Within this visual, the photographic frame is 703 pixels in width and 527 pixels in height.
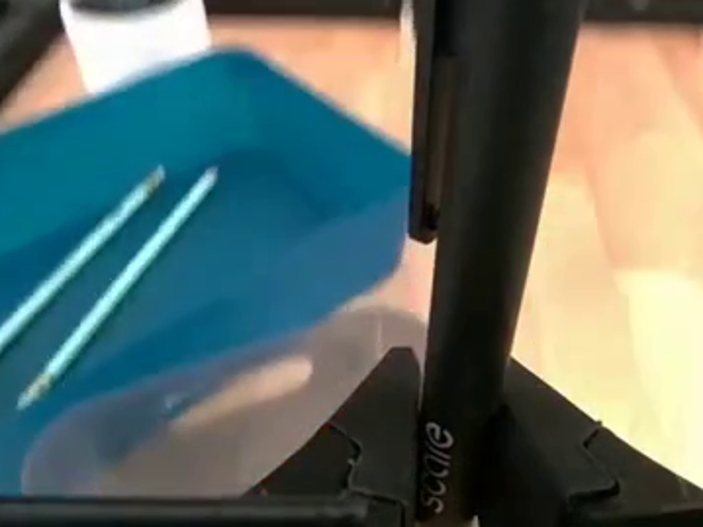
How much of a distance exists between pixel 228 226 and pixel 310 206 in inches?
2.05

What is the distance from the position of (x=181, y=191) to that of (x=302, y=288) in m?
0.150

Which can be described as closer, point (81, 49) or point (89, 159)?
point (89, 159)

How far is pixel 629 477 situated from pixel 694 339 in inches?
11.81

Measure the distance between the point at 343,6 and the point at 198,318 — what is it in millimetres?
405

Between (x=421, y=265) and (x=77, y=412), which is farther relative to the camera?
(x=421, y=265)

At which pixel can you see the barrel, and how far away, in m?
[435, 437], 0.080 m

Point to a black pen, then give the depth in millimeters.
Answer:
(486, 198), 65 millimeters

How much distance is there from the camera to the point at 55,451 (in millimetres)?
206

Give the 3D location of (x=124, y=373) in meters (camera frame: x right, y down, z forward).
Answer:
(-0.090, 0.044, 0.257)

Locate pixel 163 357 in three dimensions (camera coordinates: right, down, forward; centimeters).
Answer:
(-7.8, 3.9, 27.0)

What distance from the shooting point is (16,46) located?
533 mm

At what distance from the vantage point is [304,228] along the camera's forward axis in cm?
38.8

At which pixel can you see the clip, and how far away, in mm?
(425, 100), 70 mm

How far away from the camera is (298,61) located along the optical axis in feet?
1.749

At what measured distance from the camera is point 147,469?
284mm

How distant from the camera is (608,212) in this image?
1.278 feet

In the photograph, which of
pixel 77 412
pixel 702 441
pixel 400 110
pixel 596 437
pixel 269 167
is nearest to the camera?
pixel 596 437

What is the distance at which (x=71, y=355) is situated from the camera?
1.065ft

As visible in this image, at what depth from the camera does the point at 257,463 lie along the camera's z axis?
283 mm
